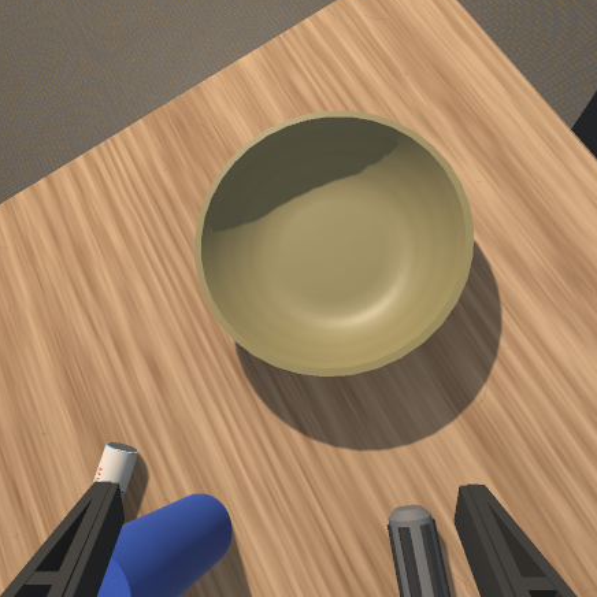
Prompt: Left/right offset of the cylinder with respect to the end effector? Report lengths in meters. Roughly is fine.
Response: 0.04 meters to the left

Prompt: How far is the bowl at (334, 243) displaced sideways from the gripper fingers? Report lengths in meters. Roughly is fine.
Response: 0.02 meters to the right

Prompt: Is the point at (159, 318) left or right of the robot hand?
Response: left

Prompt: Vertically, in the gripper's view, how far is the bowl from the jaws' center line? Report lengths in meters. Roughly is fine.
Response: 0.01 meters up

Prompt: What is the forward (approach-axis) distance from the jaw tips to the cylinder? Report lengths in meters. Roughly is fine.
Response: 0.03 meters

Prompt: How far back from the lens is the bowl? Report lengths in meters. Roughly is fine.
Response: 0.23 meters

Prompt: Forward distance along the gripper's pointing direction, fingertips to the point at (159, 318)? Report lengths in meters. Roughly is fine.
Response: 0.14 meters

